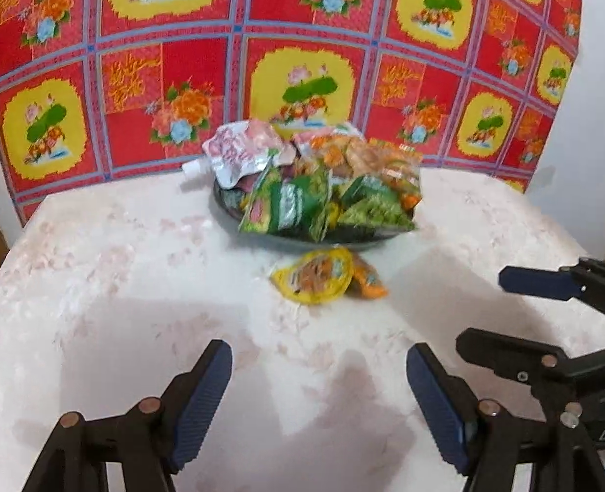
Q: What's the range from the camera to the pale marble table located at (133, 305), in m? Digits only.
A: 0.160
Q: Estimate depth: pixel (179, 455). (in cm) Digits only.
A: 6.0
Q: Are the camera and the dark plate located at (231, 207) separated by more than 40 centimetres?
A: no
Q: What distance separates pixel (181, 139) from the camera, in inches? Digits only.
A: 11.3
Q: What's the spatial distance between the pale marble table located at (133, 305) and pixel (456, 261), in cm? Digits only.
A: 24.1
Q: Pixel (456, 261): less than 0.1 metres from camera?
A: no
